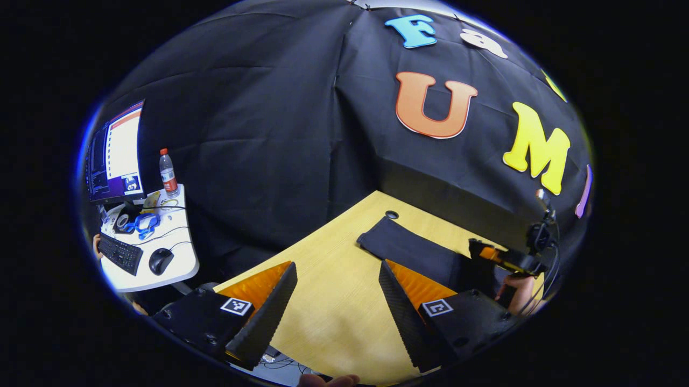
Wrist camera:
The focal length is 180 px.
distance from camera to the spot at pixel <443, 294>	8.3 cm
